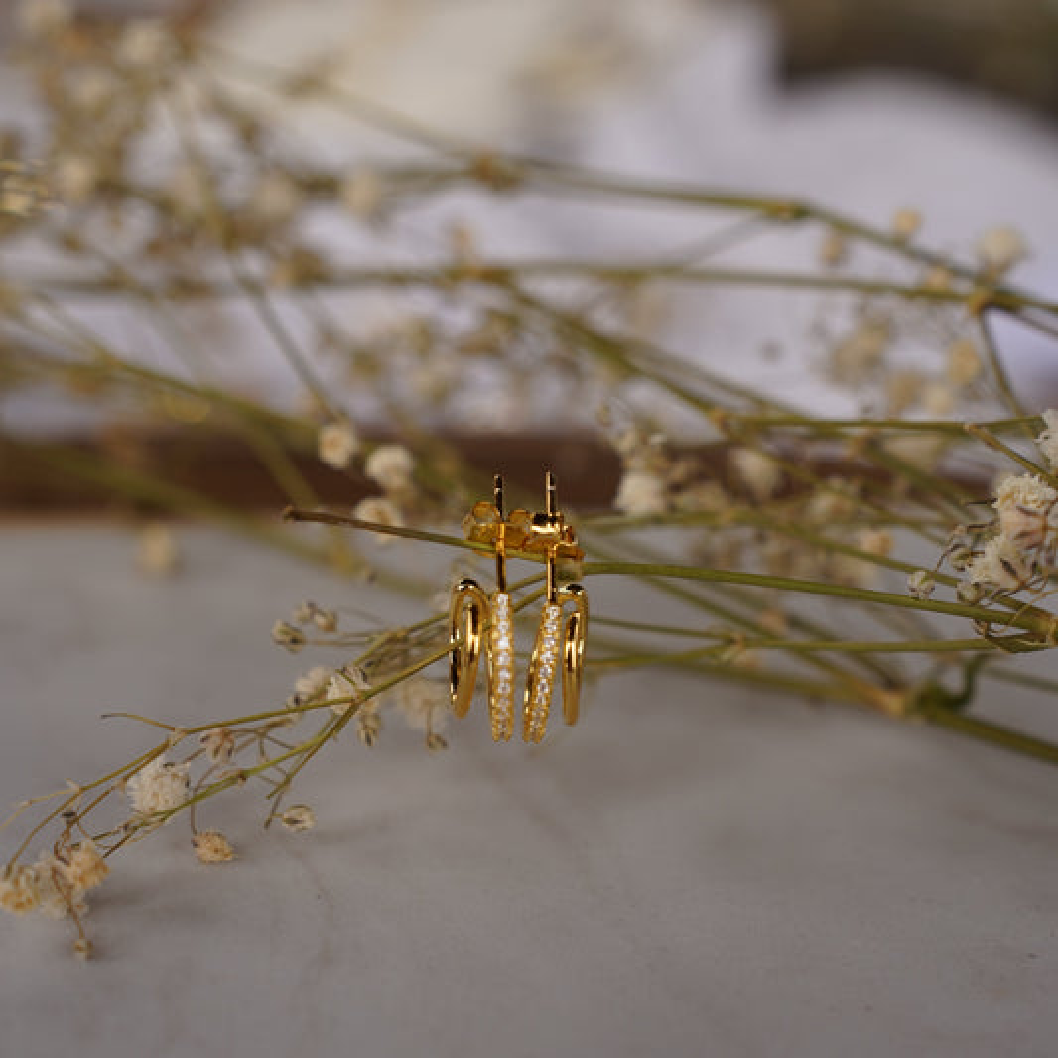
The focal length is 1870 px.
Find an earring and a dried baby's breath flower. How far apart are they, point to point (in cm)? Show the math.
Earring: at (554, 624), depth ≈ 15.3 cm
Dried baby's breath flower: at (1023, 509), depth ≈ 13.5 cm
Offset in the image plane ≈ 3.5 cm
Depth offset = 15.3 − 13.5 = 1.8 cm
Total distance = √(offset in the image plane² + depth offset²) = √(3.5² + 1.8²) = 3.9 cm
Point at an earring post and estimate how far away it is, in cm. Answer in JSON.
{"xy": [501, 532], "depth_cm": 15.2}
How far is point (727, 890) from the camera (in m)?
0.165
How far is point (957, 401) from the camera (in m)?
0.196
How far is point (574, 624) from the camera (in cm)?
15.5
